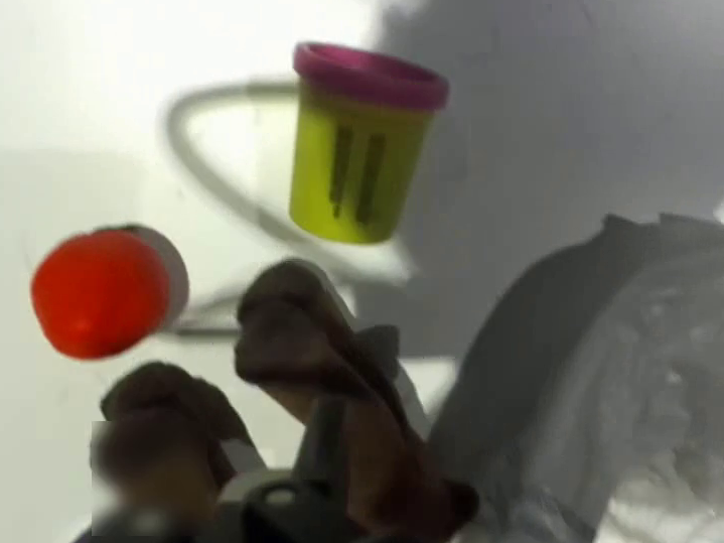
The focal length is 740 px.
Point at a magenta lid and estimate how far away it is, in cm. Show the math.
Location: (373, 78)
Edge pixels: (293, 61), (447, 93)
Apparent size = √((447 - 293)² + (93 - 61)²) = 157 px
Actual size ≈ 5.1 cm
Depth = focal length × actual size / apparent size = 740 × 5.1 / 157 = 24.0 cm
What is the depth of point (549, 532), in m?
0.271
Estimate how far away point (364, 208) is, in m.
0.239
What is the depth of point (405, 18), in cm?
25.8
